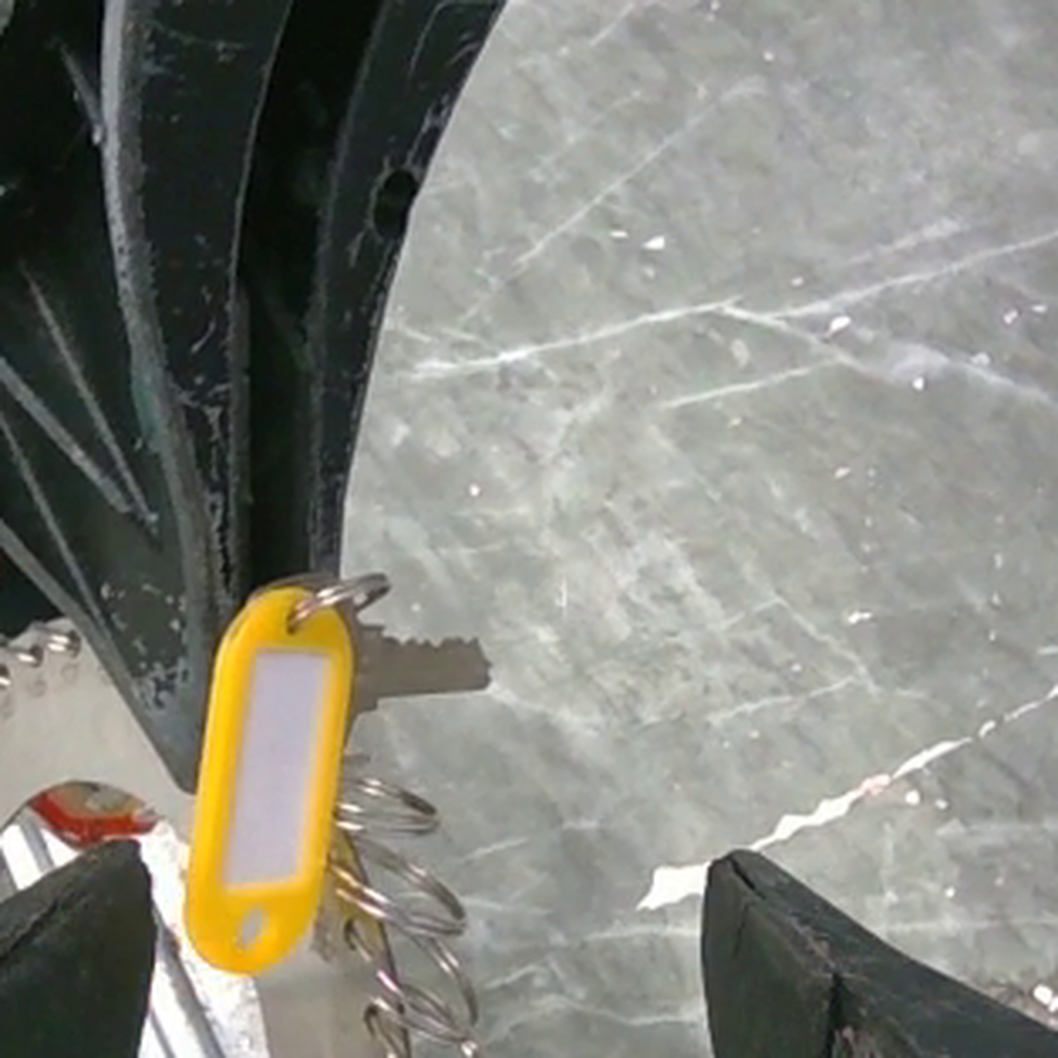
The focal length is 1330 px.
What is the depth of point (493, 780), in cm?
44.6
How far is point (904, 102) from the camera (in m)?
0.429
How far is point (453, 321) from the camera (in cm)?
46.0
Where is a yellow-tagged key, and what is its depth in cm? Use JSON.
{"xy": [284, 678], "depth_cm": 16.2}
